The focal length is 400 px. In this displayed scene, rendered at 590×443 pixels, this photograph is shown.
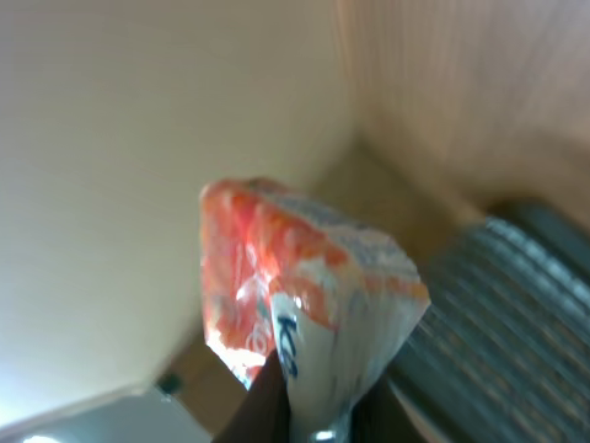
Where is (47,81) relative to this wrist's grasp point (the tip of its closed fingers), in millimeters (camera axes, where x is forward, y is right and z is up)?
(197, -181, 133)

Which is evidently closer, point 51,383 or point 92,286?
point 92,286

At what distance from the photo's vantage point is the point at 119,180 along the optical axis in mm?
420

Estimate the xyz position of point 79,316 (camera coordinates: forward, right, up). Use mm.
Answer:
(553, -287, -127)

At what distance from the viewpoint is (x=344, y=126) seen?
802 millimetres

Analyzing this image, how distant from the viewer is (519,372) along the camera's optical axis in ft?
1.377

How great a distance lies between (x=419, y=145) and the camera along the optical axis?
623 millimetres

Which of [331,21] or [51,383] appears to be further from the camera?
[51,383]

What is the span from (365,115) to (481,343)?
44.3cm

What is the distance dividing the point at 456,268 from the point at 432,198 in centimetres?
36.9

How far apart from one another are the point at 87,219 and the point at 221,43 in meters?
0.226

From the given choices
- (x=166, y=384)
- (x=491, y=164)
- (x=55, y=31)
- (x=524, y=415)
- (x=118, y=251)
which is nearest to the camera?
(x=55, y=31)

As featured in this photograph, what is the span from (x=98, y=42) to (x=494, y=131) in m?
0.375

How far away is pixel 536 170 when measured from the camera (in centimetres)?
40.4

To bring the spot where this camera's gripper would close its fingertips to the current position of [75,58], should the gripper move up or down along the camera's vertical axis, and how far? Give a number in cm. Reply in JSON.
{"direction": "up", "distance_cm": 15.1}

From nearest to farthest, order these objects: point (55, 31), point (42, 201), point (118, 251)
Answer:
point (55, 31)
point (42, 201)
point (118, 251)

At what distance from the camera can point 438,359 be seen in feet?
1.427

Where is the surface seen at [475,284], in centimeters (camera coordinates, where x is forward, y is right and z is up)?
(44.9, 21.0, -7.4)

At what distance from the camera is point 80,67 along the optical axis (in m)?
0.301

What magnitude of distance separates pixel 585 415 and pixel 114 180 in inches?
21.79

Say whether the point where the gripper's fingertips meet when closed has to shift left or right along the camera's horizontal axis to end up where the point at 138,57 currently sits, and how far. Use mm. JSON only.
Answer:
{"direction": "left", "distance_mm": 133}

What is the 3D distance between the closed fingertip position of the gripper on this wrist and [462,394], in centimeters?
40.3

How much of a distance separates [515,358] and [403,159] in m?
0.427

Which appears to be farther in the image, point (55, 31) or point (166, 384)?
point (166, 384)

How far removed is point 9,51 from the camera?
260 mm

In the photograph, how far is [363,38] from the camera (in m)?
0.478

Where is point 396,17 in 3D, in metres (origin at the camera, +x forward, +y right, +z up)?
(0.386, 0.101, 0.202)
